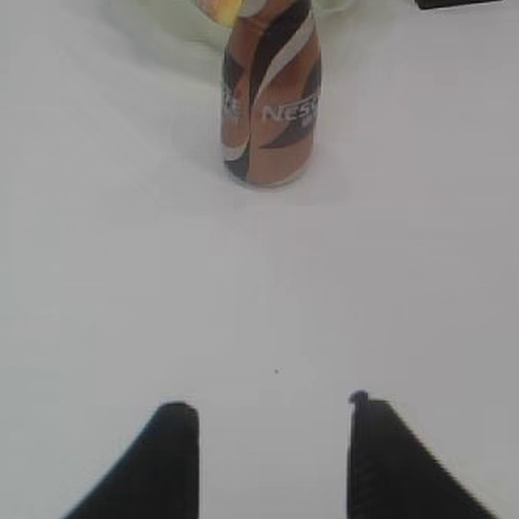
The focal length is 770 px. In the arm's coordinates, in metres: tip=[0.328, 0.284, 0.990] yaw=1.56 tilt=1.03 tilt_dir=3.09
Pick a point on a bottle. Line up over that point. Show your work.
Bottle: pixel (270, 86)
Going straight down, the gripper lands: below the image
Error right in the image ~ 0.012 m
Error up in the image ~ 0.279 m
Image right, in the arm's axes = (cos(yaw), sin(yaw)) = (cos(1.56), sin(1.56)) = (0.011, 1.000)
Image up, in the arm's axes = (-sin(yaw), cos(yaw)) = (-1.000, 0.011)
Move = error right * image right + error up * image up = 0.012 * (0.011, 1.000) + 0.279 * (-1.000, 0.011) = (-0.279, 0.015) m
New position = tip + move = (0.328, 0.284) + (-0.279, 0.015) = (0.049, 0.299) m
Length of the move = sqrt((-0.279)**2 + 0.015**2) = 0.279 m
Lined up before moving (within 0.02 m)? 0.279 >= 0.02, so no
